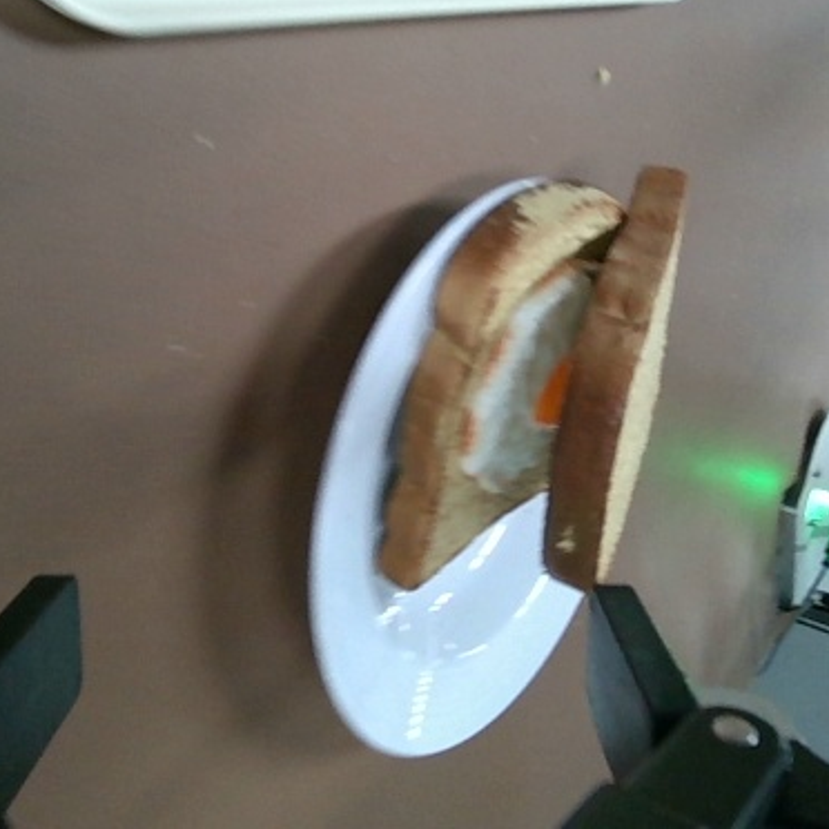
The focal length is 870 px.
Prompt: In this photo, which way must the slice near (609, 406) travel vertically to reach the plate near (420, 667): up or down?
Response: down

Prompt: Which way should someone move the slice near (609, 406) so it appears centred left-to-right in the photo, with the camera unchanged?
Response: left

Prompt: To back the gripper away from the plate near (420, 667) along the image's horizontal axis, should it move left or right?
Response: left

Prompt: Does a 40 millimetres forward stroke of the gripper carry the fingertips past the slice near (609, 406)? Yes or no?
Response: no

